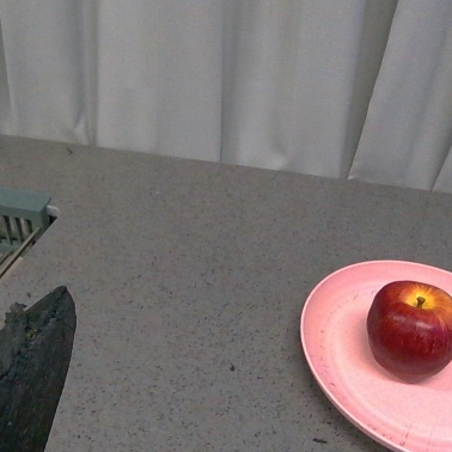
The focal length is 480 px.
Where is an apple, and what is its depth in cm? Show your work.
Position in the image: (411, 322)
Edge pixels: (414, 281), (414, 380)
Size in the image = 380 - 281 = 99 px
Real size ~ 8.4 cm
Distance from the camera = focal length * real size / size in the image = 480 * 8.4 / 99 = 40.7 cm
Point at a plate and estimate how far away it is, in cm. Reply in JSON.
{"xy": [438, 422], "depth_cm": 39.0}
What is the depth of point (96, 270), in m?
0.54
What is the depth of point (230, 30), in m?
0.65
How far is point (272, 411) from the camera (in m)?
0.39
